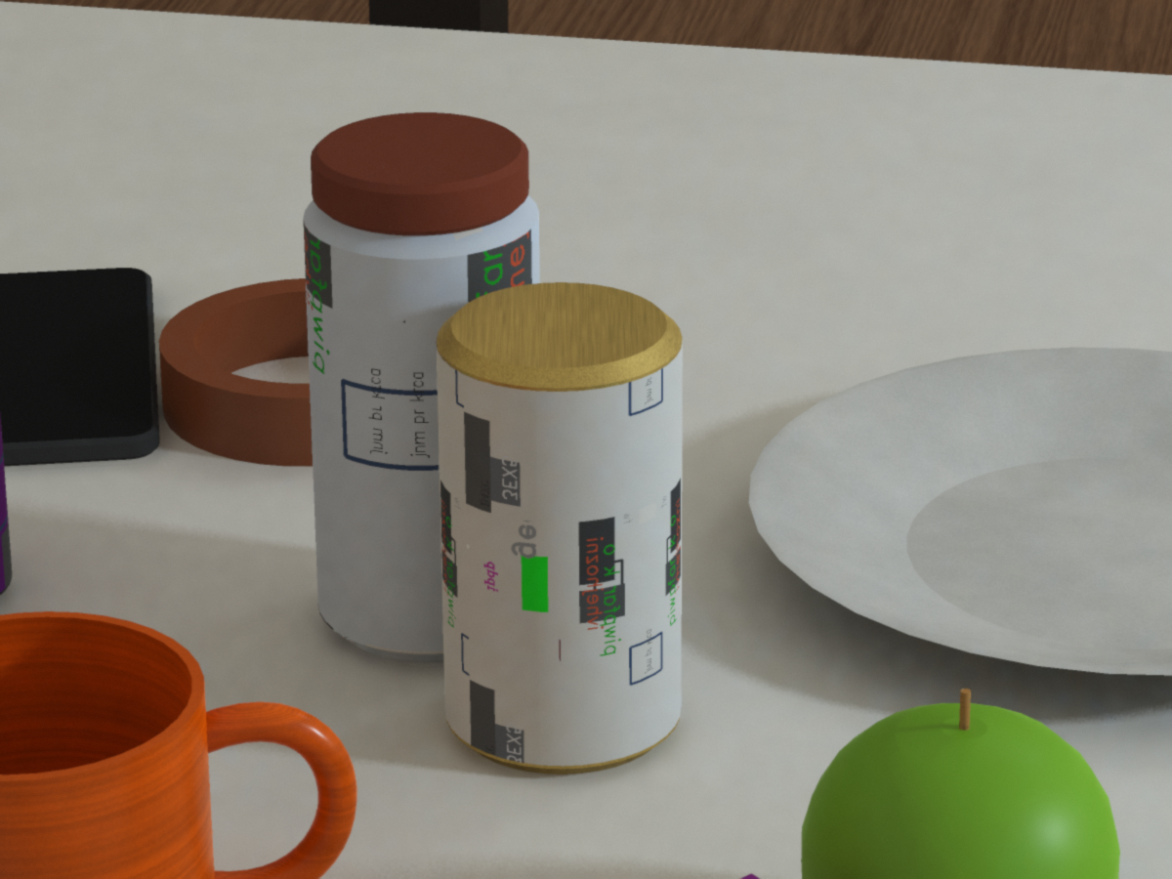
The distance from the camera to the jar at column 372, row 345 comes out to 1.12 m.
The distance from the camera to the surface at column 92, row 337 comes out to 1.36 m.
The distance from the camera to the can at column 561, row 525 comes out to 1.07 m.
The distance from the camera to the surface at column 214, row 423 comes out to 1.29 m.
The distance from the camera to the surface at column 487, row 720 comes out to 1.10 m.
